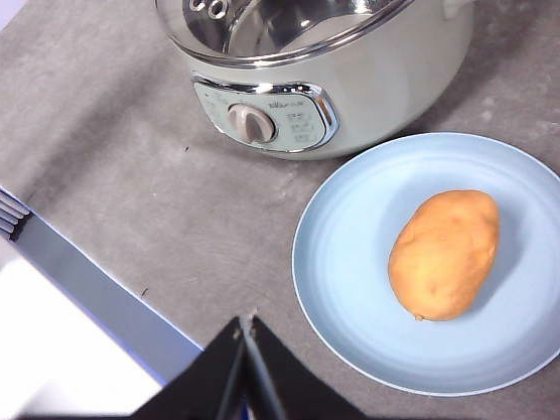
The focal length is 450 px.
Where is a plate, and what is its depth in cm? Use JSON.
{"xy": [480, 352], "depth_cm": 30.8}
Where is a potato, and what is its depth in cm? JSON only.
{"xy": [442, 256], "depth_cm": 28.6}
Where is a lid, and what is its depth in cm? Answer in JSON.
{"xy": [245, 34], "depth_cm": 46.3}
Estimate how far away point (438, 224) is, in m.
0.296
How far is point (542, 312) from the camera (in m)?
0.302
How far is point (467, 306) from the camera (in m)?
0.304
